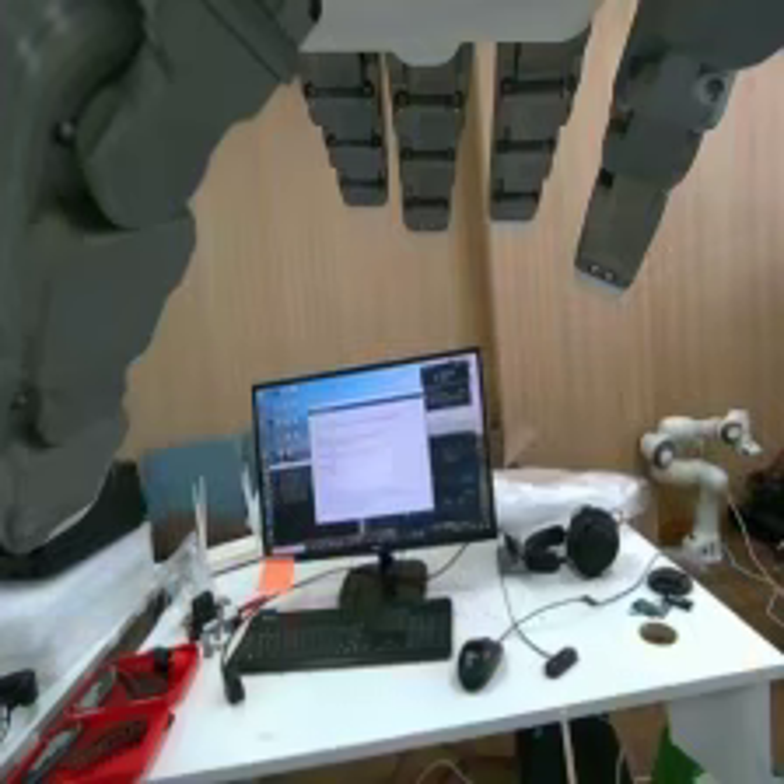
Along the camera's viewing axis, the monitor is 109 cm out.
The estimated length of the monitor is 53 cm.
